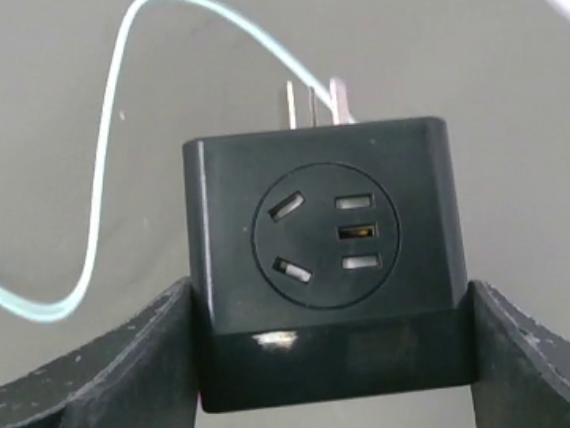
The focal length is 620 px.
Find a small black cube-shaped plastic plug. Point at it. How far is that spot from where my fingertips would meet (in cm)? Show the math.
Where the fingertips would meet: pixel (339, 294), depth ≈ 14.9 cm
Small black cube-shaped plastic plug: pixel (329, 275), depth ≈ 12.9 cm
Ahead = object depth - fingertip depth = 12.9 - 14.9 = -2.0 cm
Right of the fingertips ≈ -0.2 cm
Down from the fingertips ≈ -0.7 cm
Distance = √(ahead² + right² + down²) = √((-2.0)² + (-0.2)² + (-0.7)²) = 2.1 cm
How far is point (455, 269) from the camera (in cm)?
13.2
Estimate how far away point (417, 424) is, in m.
0.328
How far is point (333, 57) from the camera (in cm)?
36.4
